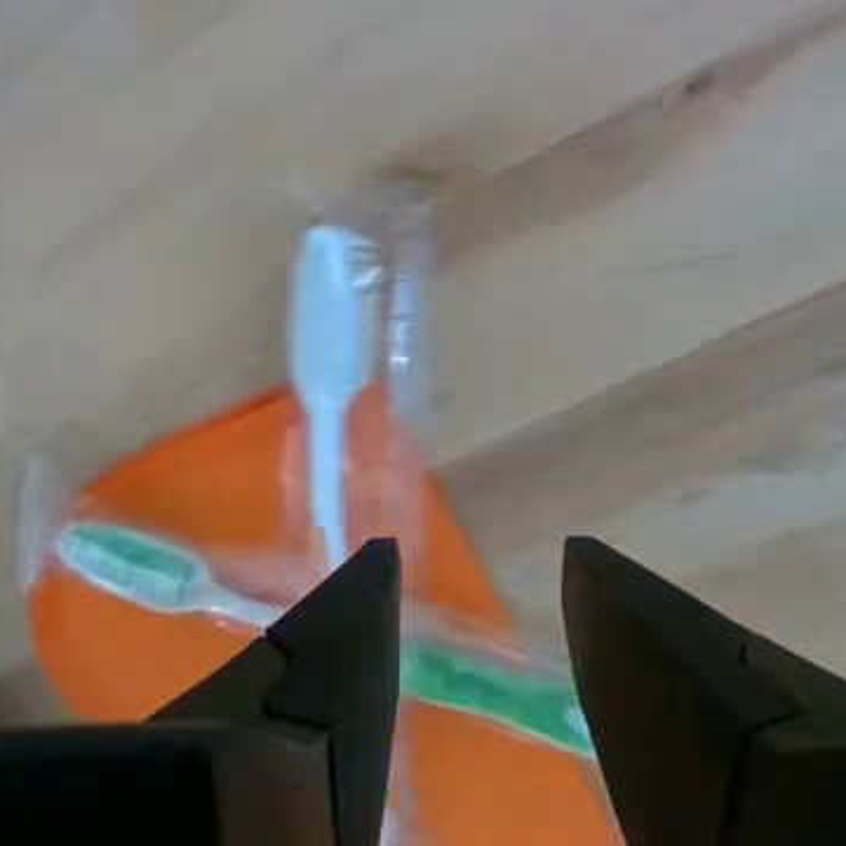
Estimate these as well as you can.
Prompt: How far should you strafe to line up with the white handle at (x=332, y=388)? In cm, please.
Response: 2.5 cm left

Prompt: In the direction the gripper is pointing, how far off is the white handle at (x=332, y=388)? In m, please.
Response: Approximately 0.049 m

